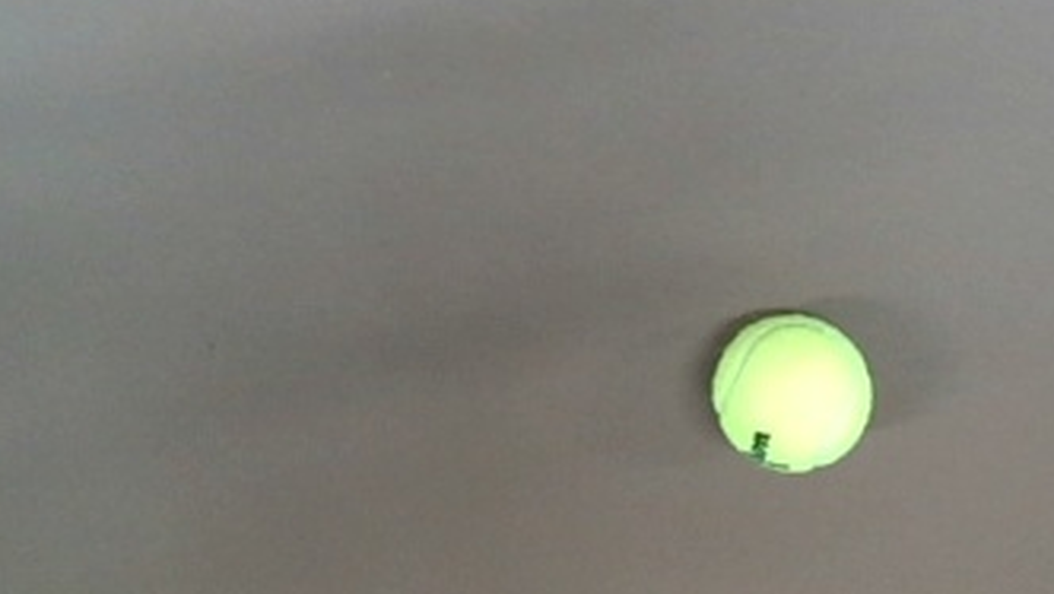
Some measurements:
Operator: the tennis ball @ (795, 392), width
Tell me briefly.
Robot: The true width of the tennis ball @ (795, 392) is 6.7 cm.
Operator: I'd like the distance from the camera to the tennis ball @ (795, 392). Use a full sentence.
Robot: The distance from the camera to the tennis ball @ (795, 392) comes out to 50.2 cm.
